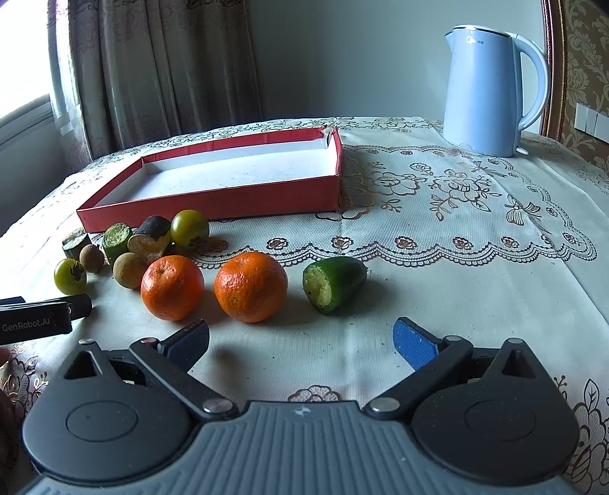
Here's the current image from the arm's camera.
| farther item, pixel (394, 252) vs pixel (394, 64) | pixel (394, 64) |
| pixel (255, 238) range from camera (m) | 0.241 |
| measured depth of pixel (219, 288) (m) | 0.157 |
